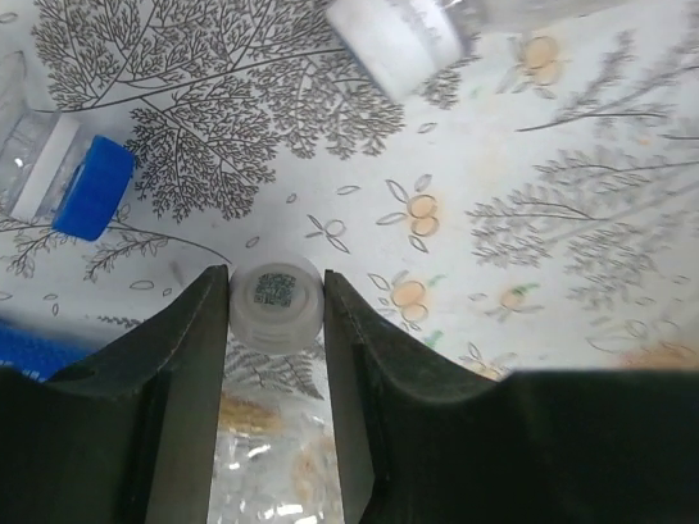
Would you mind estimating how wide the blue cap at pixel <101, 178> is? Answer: 1.3 centimeters
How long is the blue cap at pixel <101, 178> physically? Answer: 2.8 centimeters
